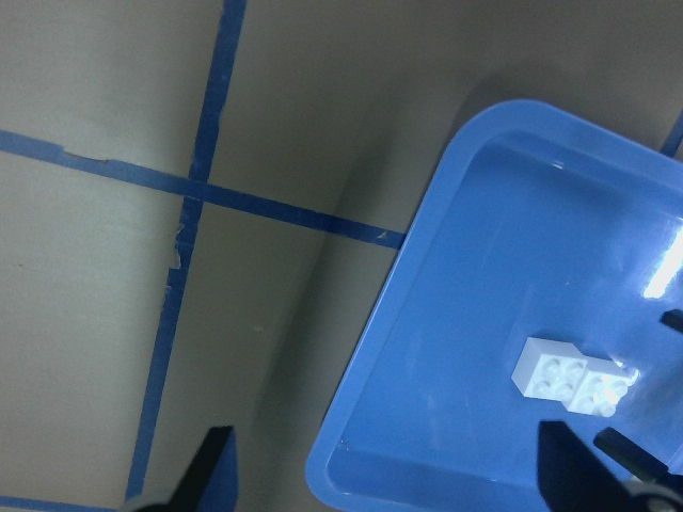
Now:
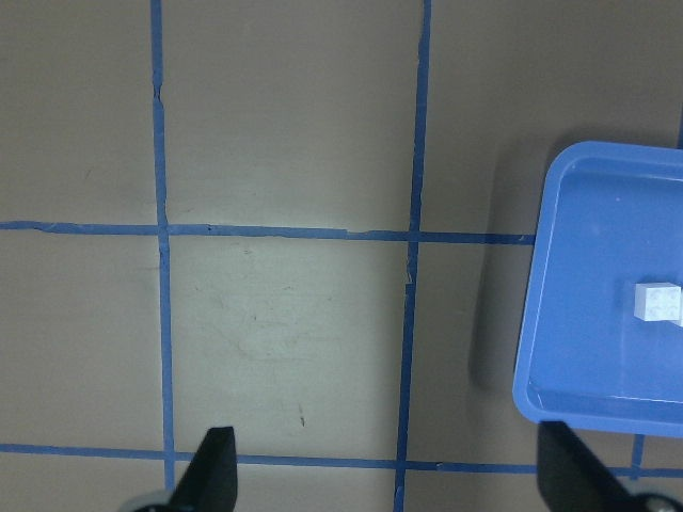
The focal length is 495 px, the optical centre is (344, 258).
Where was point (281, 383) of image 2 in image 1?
out of view
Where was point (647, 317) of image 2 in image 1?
[528, 391]
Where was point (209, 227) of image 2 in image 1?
out of view
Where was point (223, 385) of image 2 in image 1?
out of view
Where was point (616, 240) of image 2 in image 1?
[522, 270]
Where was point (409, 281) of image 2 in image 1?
[176, 264]
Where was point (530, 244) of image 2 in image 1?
[394, 248]
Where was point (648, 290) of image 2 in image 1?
[542, 357]
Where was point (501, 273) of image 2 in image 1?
[335, 283]
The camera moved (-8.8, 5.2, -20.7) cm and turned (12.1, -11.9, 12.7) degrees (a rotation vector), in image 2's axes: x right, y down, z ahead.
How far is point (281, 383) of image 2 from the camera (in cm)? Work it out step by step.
In image 1: out of view, so can't triangulate
Estimated depth ≈ 50.0 cm
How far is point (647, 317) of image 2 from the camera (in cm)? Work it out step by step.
In image 1: (528, 391)
Lens distortion: small
With the camera's turn undone = (528, 391) rotated by (-12.1, 11.9, -12.7) degrees = (722, 468)
Shift in y = 468 - 317 = 151 px
Pixels from centre = 468 - 258 = 210 px
Depth = (focal length · move down - pixels from centre · move ahead) / shift = (495 · 5.2 - 210 · (-20.7)) / 151 = (2574 - (-4347)) / 151 = 6921 / 151 = 45.8 cm
